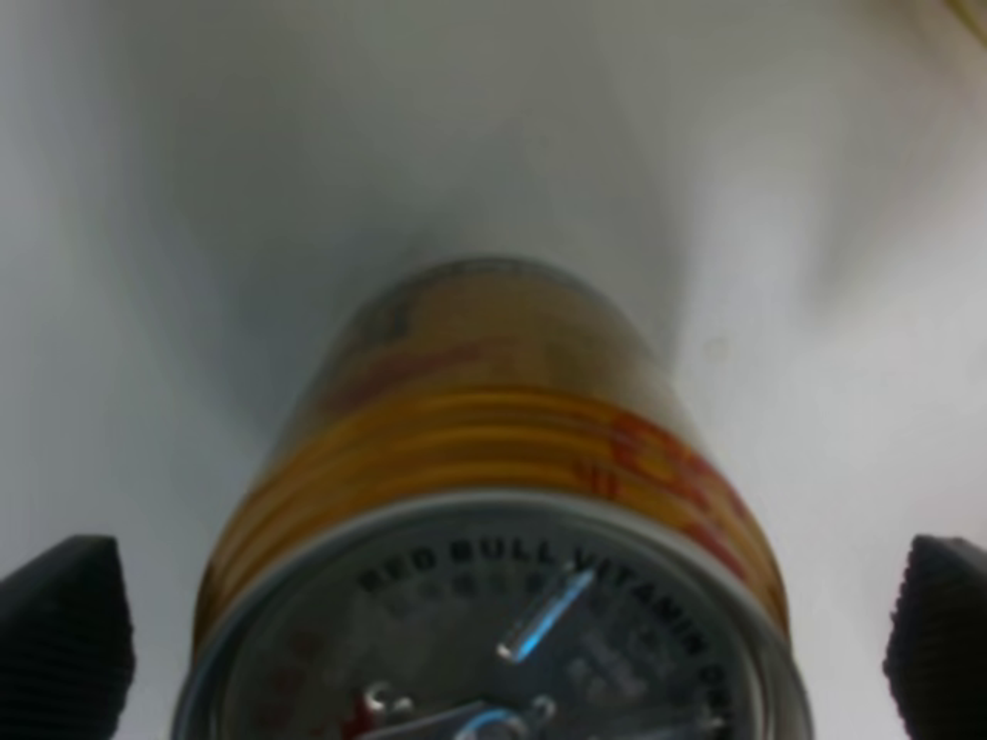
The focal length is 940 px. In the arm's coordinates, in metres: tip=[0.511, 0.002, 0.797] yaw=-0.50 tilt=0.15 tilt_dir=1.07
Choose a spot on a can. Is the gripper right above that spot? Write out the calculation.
Can: pixel (491, 392)
Going straight down, the gripper lands at: (501, 468)
Offset right in the image ≈ -0.005 m
Offset up in the image ≈ 0.036 m
Image right, in the arm's axes = (cos(yaw), sin(yaw)) = (cos(-0.50), sin(-0.50)) = (0.878, -0.479)
Image up, in the arm's axes = (-sin(yaw), cos(yaw)) = (0.479, 0.878)
Move = offset right * image right + offset up * image up = -0.005 * (0.878, -0.479) + 0.036 * (0.479, 0.878) = (0.013, 0.034) m
New position = tip + move = (0.511, 0.002) + (0.013, 0.034) = (0.524, 0.036) m
Distance to move = sqrt(0.013^2 + 0.034^2) = 0.036 m
Lined up (within 0.02 m)? 0.036 >= 0.02, so no
